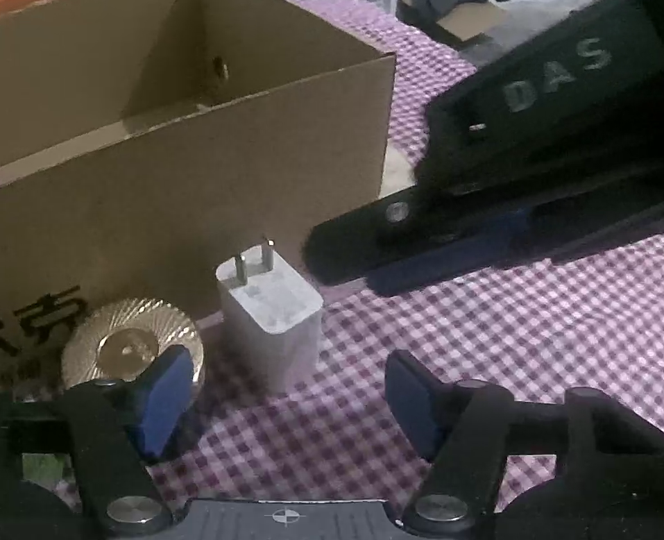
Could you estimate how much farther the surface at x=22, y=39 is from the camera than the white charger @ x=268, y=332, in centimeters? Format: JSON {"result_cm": 8.6}
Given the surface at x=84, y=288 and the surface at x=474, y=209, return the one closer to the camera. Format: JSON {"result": "surface at x=474, y=209"}
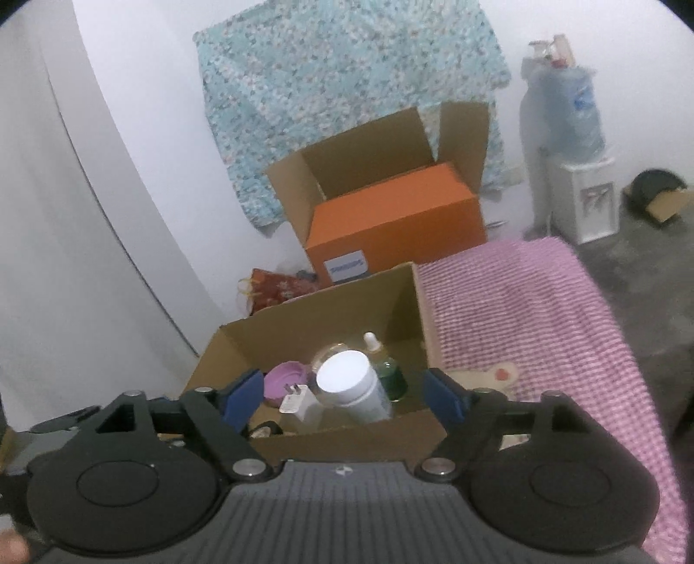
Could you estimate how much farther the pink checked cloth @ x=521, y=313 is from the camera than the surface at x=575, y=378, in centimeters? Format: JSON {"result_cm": 10.9}
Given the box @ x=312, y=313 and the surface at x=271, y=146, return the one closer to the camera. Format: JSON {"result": "box @ x=312, y=313"}
